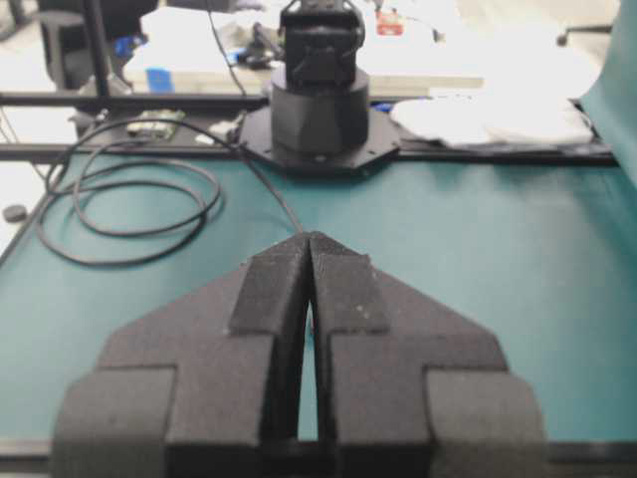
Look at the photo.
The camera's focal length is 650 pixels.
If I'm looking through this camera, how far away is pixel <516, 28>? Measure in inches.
Roughly 132.8 in.
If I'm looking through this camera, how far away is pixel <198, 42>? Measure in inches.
Roughly 36.4 in.
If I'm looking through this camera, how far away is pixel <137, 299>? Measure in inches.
Roughly 19.2 in.
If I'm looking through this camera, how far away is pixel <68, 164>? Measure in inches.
Roughly 26.1 in.
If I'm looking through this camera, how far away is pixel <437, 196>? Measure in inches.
Roughly 24.9 in.
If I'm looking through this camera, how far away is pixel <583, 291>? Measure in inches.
Roughly 20.2 in.
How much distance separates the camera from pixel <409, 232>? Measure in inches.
Roughly 22.7 in.
